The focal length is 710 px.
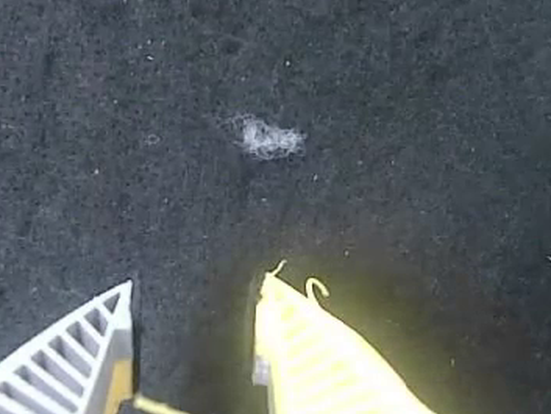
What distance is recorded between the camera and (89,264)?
152 mm

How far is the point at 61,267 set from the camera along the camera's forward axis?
5.96 inches

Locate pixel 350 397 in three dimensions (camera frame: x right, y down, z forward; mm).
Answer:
(10, 26, 100)

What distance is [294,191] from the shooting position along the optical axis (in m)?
0.155

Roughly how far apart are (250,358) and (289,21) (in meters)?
0.076

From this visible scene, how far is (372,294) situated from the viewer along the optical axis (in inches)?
5.93

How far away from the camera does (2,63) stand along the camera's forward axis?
16.1cm

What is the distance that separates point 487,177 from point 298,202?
40mm

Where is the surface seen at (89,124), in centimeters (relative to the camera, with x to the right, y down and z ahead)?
(-4.2, -1.9, 15.8)

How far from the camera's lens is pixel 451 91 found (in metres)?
0.160

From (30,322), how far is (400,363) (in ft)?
0.256

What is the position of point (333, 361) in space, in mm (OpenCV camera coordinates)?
(8, 23, 107)

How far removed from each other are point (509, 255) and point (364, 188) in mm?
32

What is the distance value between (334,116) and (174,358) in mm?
63

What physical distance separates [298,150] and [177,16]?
0.043 meters

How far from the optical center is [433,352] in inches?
5.85

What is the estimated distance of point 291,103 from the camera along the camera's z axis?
15.9cm

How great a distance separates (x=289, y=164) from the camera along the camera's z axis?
0.156 meters
